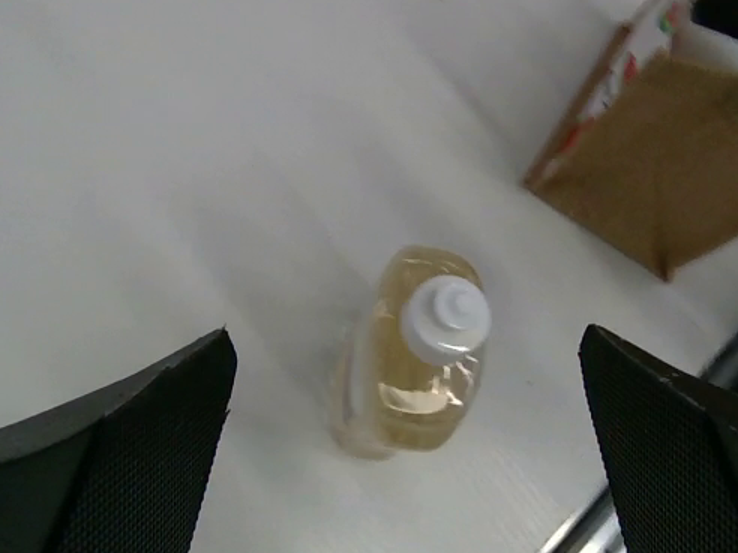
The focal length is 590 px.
Input: How much distance separates the camera from the bag @ [671, 170] (centimetres)?
Output: 36.6
Input: distance from camera to the bottle @ [416, 355] (centimetres)?
Output: 22.0
Input: Distance, the point at [186, 74] to the smooth white cap @ [446, 315] (centimetres)?
Output: 31.8
Input: So how far away from us is the point at [297, 279] in this picture (centimetres)?
Output: 39.4
Input: Measure how far the bottle @ [416, 355] and the bag @ [671, 170] are from each other. (in centimetres)
Output: 25.1
Input: For this image, is the point at [597, 384] less than 26 centimetres away from the camera?
Output: yes
Input: How far off is the smooth white cap @ [446, 315] from whoever took this picture (centimetres)?
Output: 20.3
Input: Find the real distance, not the image one, between the point at [426, 228] and the point at [159, 110]. (in centimetres)
Output: 20.4
